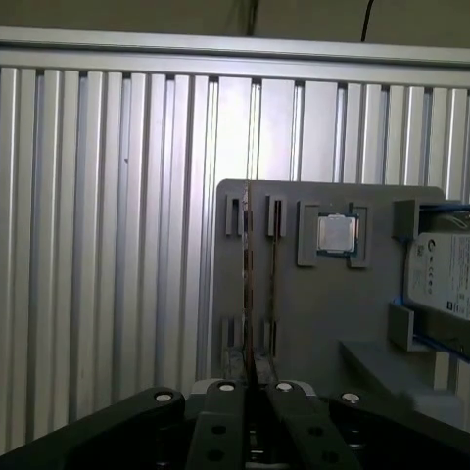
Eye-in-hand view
(1) Width of the square silver processor chip please. (Unit: inches) Format: JSON
Solution: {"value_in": 1.2}
